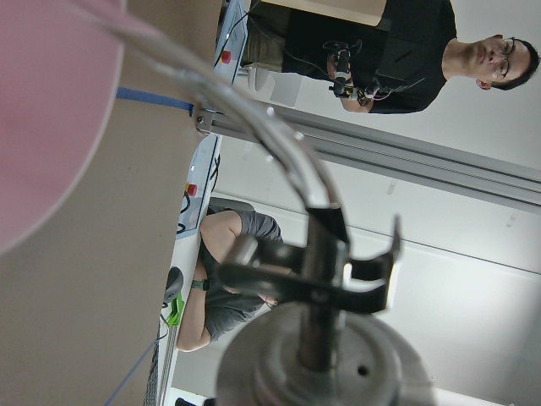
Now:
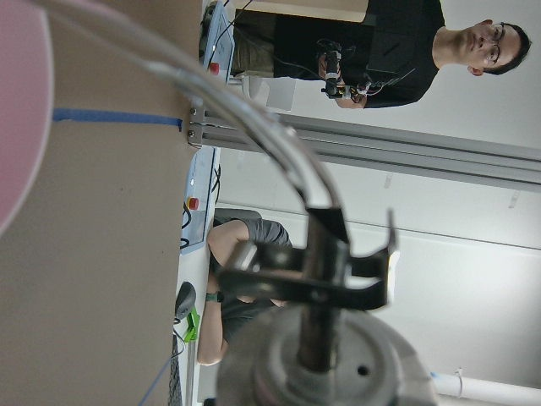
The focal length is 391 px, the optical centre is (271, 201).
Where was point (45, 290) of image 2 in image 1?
[46, 262]
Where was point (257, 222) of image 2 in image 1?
[251, 215]
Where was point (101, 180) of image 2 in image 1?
[110, 157]
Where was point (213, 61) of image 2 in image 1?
[225, 49]
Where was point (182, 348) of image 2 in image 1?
[165, 332]
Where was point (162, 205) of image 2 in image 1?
[165, 189]
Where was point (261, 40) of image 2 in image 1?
[273, 33]
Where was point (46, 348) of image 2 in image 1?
[40, 321]
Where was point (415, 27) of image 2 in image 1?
[429, 37]
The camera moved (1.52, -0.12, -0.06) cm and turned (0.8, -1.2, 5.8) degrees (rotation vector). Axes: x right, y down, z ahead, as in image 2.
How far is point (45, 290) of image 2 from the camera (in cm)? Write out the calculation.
Same point in image 1: (46, 262)
Lens distortion: small
With the camera's turn undone = (46, 262) rotated by (-0.8, 1.2, -5.8) degrees = (64, 289)
Parallax in x = 64 - 45 = 19 px
Pixels from centre = 64 - 271 = -207 px
Depth = (focal length · move right - pixels from centre · move ahead) / parallax = (391 · 1.52 - (-207) · (-0.06)) / 19 = (594.32 - 12.42) / 19 = 581.9 / 19 = 30.6 cm
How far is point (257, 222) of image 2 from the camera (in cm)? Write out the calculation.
Same point in image 1: (251, 215)
Lens distortion: small
With the camera's turn undone = (251, 215) rotated by (-0.8, 1.2, -5.8) degrees = (261, 222)
Parallax in x = 261 - 257 = 4 px, too small to triangulate
Estimated depth ≈ 140.8 cm
